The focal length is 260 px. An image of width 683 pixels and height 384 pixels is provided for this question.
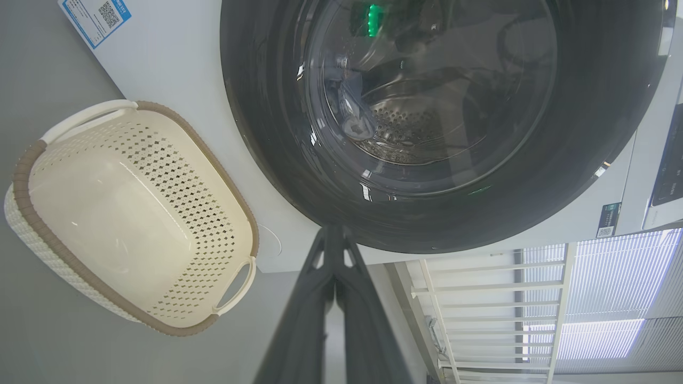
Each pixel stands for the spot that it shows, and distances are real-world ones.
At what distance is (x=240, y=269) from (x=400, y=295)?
1.222 m

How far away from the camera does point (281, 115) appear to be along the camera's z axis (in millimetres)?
331

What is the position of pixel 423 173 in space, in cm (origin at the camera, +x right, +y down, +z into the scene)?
(12.3, -2.0, 38.5)

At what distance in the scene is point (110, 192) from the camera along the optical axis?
1.260 feet

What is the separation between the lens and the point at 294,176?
37.0 centimetres

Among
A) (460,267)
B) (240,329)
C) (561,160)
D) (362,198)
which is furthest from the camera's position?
(460,267)

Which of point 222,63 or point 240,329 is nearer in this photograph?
point 222,63

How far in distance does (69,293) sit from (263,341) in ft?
1.244

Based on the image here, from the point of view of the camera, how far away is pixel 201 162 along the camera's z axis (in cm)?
40.8

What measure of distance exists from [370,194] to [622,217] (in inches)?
13.90

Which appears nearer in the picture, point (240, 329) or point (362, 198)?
point (362, 198)

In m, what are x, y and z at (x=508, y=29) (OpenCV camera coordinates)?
(0.179, -0.168, 0.268)

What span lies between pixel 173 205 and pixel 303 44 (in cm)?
35.7

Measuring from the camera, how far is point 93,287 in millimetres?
251

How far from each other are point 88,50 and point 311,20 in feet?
1.220

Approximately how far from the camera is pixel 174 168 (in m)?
0.416

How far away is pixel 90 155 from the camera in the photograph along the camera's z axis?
0.355 meters

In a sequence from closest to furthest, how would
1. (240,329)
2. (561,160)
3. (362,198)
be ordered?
(561,160)
(362,198)
(240,329)

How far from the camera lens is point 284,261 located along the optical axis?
1.818ft

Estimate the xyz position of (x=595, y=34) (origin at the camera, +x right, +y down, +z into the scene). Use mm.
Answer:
(229, -139, 219)

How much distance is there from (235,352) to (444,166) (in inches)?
20.32

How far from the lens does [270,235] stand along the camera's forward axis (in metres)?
0.512
